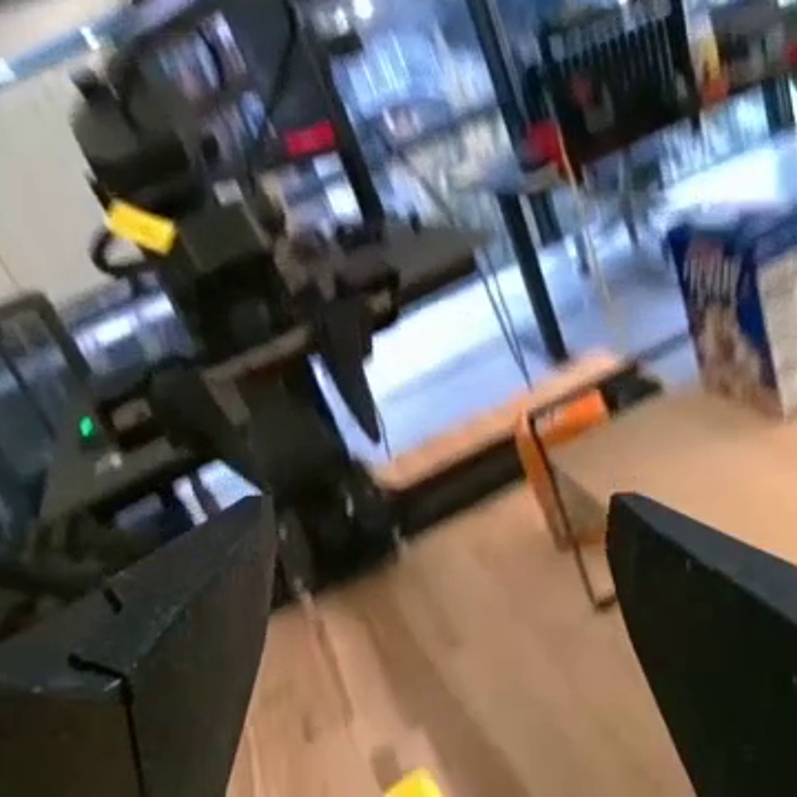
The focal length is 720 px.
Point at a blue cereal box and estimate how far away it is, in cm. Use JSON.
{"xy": [744, 251], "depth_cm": 39.3}
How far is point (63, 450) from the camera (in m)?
1.205
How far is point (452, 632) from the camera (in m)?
0.599
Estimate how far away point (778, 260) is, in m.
0.395
